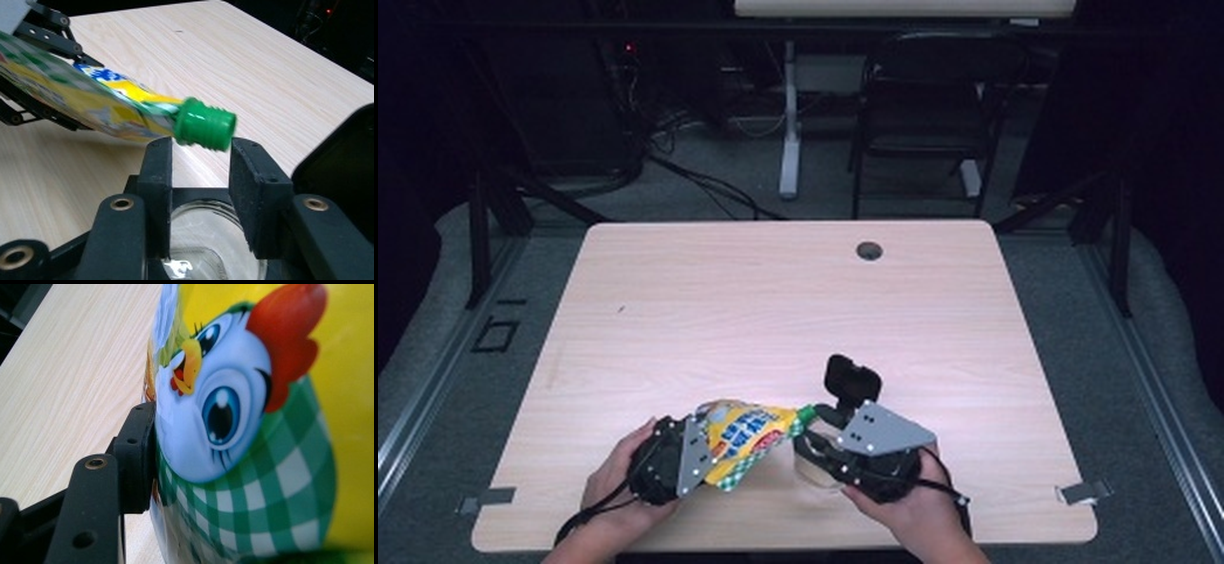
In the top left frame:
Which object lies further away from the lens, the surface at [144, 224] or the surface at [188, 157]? the surface at [188, 157]
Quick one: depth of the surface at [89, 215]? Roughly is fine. 230 mm
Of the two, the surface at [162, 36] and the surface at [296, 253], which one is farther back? the surface at [162, 36]
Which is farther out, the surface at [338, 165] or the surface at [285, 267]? the surface at [338, 165]
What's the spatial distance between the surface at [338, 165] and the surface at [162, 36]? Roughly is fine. 405 mm
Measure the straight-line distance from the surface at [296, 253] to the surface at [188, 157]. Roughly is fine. 229 mm
